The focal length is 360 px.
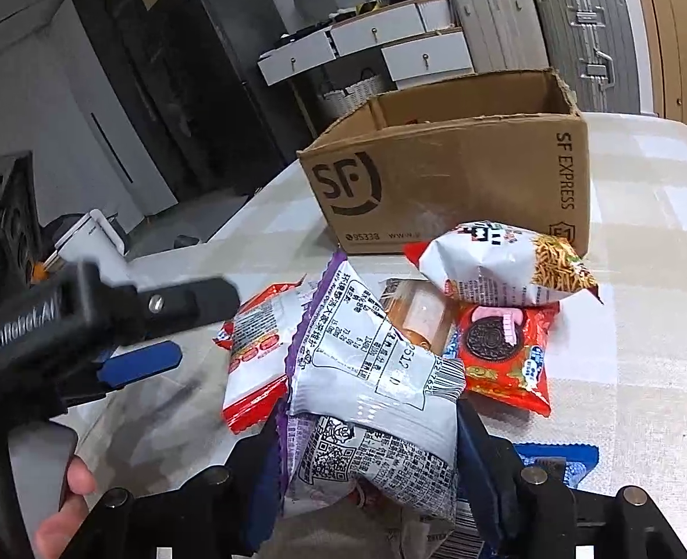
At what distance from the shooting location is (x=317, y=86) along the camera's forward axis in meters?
1.889

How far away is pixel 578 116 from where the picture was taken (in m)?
0.172

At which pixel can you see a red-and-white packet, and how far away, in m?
(252, 359), 0.186 m

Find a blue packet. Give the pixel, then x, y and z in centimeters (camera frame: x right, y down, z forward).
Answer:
[577,458], at (11.0, 8.2, 12.6)

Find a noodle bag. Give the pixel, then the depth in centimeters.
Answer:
[507, 265], 18.1 centimeters

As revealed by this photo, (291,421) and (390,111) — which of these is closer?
(291,421)

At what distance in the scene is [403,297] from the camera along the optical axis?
21.9cm

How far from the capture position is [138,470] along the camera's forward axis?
0.243 m

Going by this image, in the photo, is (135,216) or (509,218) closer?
(509,218)

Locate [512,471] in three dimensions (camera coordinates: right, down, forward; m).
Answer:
(0.041, 0.046, 0.070)

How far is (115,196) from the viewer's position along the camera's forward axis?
10.334ft

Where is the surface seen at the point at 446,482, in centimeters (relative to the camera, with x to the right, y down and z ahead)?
(3.1, 6.3, 9.5)

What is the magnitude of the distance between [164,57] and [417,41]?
5.755 ft

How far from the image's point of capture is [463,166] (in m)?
0.236

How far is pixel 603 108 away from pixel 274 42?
6.377 ft

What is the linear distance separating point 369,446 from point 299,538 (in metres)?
0.116

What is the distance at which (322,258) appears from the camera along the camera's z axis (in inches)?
14.69

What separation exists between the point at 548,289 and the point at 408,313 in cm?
8.3

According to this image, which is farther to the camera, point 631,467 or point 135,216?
point 135,216

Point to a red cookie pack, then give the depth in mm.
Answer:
[507, 353], 168 mm

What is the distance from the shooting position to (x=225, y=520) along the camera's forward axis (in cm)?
6.1
